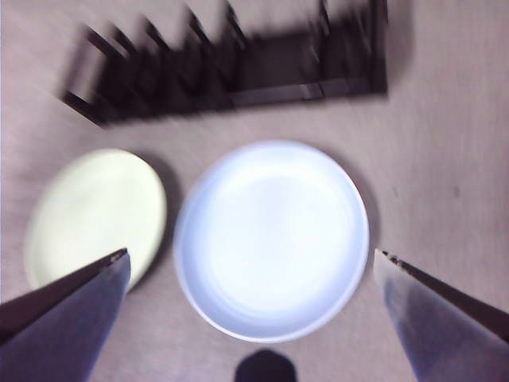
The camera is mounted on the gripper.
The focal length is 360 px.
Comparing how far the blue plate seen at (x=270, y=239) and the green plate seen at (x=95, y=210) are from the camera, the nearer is the blue plate.
